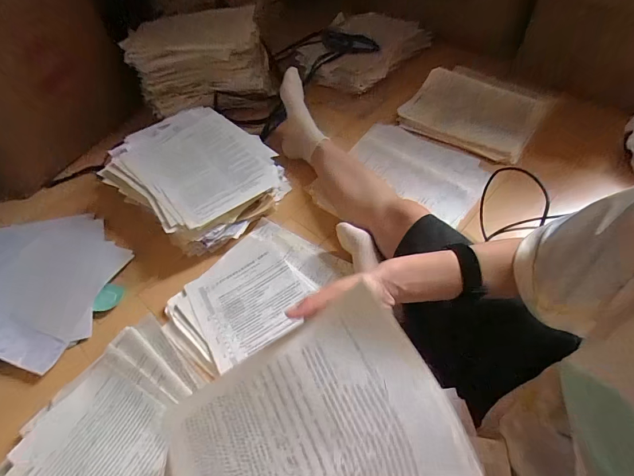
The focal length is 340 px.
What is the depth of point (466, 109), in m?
0.841
